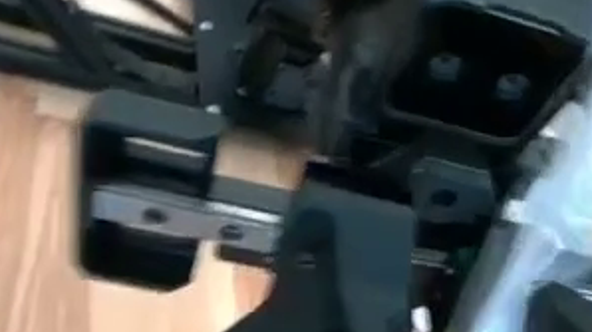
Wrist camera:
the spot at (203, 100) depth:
52 centimeters
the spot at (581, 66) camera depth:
15 centimeters
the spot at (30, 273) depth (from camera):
39 centimeters
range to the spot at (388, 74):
17 centimeters
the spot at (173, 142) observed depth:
16 centimeters
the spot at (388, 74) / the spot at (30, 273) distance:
30 centimeters
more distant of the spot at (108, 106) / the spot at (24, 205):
the spot at (24, 205)
